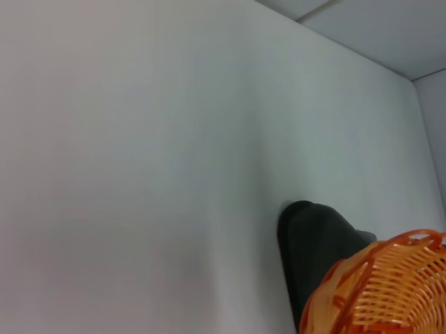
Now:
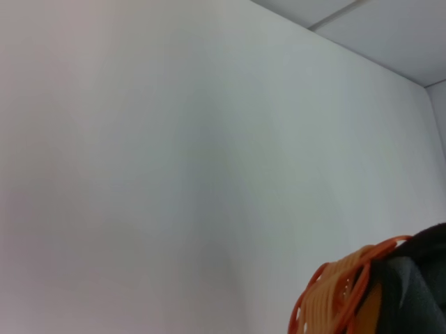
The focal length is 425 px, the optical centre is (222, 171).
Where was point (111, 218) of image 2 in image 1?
[94, 210]
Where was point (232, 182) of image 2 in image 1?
[217, 175]
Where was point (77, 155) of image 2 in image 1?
[58, 147]
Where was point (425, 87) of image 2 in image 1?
[412, 80]
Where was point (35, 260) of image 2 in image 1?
[15, 253]
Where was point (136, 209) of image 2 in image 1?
[119, 202]
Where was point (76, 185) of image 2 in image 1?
[57, 178]
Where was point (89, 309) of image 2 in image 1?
[71, 302]
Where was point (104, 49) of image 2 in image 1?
[86, 40]
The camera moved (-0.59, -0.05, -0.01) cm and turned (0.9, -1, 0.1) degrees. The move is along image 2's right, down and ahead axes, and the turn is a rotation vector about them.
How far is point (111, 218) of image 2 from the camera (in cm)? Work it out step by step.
Same point in image 1: (94, 210)
Lens distortion: small
Corrected for the turn = (94, 210) rotated by (-0.9, 1, -0.1) degrees = (102, 217)
Parallax in x = 102 - 111 = -9 px, too small to triangulate
Depth by eye ≈ 27.0 cm
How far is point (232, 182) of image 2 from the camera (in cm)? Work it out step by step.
Same point in image 1: (217, 175)
Lens distortion: small
Corrected for the turn = (217, 175) rotated by (-0.9, 1, -0.1) degrees = (224, 182)
Parallax in x = 224 - 232 = -8 px, too small to triangulate
Depth by eye ≈ 34.6 cm
